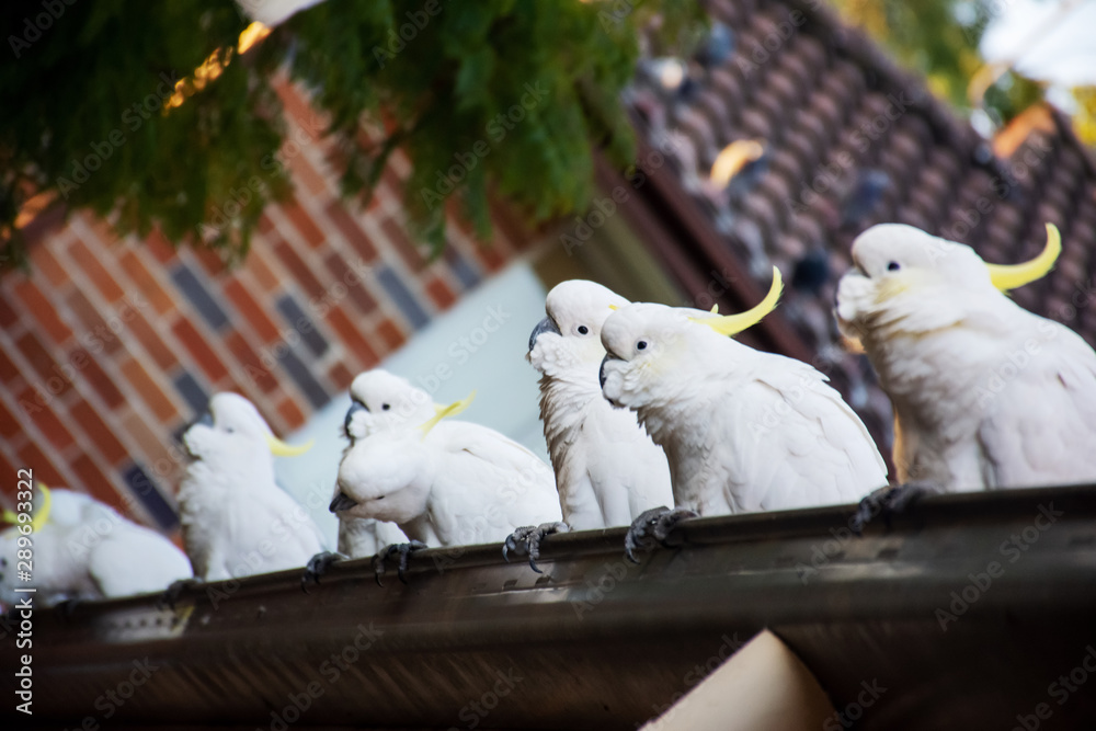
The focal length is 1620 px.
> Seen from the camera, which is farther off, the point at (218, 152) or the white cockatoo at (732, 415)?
The point at (218, 152).
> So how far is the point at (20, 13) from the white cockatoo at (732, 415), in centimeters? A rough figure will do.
98 cm.
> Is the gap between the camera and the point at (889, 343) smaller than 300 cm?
Yes.
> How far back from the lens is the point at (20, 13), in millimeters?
1896 mm.
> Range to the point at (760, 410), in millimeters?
1551 mm.
